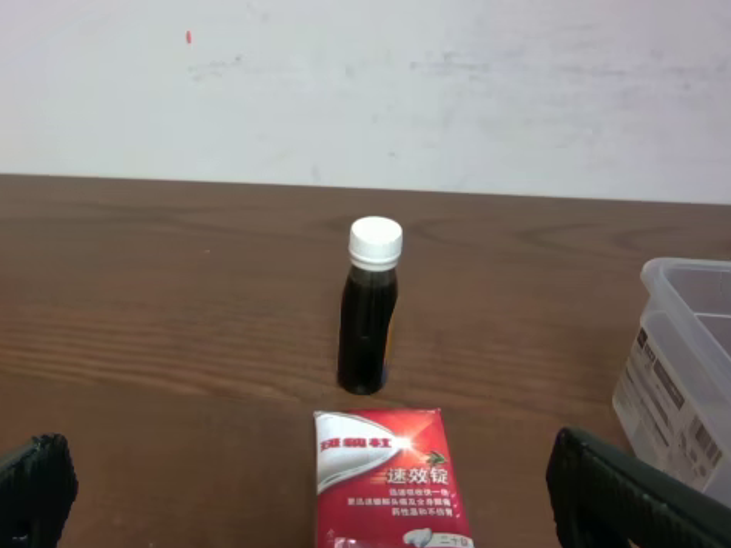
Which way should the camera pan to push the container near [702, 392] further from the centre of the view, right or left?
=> Left.
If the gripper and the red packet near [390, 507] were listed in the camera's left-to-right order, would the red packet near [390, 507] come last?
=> Yes.
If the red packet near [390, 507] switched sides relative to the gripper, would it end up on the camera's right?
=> No.
